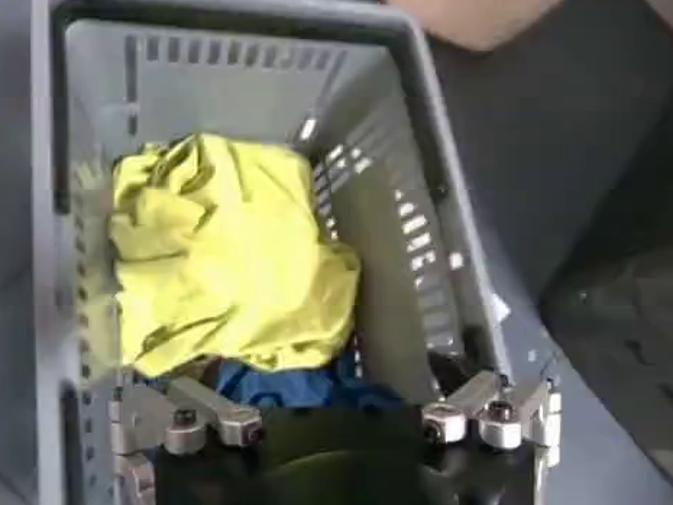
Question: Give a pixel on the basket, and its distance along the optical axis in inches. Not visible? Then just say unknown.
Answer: [423, 242], 16.0in

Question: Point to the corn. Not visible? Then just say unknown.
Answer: unknown

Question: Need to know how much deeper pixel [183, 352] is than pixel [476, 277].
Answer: 2.8in.

